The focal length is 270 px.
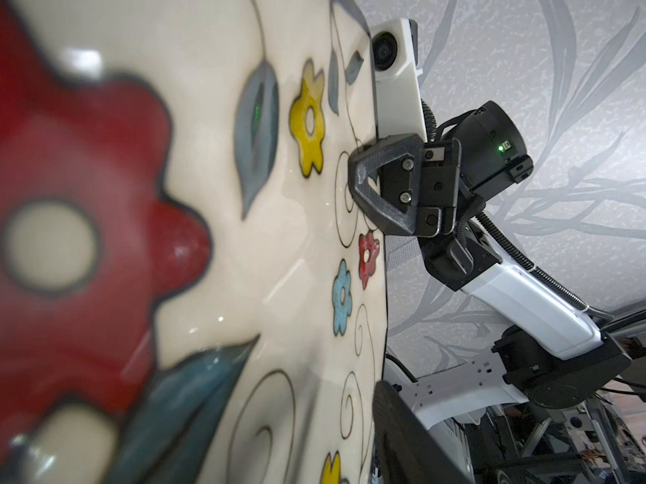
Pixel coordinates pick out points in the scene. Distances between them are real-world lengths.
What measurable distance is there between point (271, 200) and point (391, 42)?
18.0cm

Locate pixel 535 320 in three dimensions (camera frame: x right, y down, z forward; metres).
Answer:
(0.250, 0.087, 0.347)

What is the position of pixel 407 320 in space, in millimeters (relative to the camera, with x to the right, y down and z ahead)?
(251, 223, 851)

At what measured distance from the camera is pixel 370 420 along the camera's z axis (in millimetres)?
172

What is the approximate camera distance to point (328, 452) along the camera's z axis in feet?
0.374

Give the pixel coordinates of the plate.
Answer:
(248, 273)

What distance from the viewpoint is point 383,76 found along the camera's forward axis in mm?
199

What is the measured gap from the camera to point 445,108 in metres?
0.613

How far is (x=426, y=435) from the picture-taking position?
0.069 meters

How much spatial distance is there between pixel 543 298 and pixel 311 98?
367 millimetres

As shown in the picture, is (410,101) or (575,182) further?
(575,182)

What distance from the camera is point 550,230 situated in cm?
67.2

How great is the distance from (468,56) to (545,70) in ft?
0.460

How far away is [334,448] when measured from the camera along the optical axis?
121 millimetres

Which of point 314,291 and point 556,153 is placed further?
point 556,153

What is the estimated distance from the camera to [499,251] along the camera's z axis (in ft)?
1.061

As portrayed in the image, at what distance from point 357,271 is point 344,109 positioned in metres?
0.081

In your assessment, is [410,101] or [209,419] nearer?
[209,419]
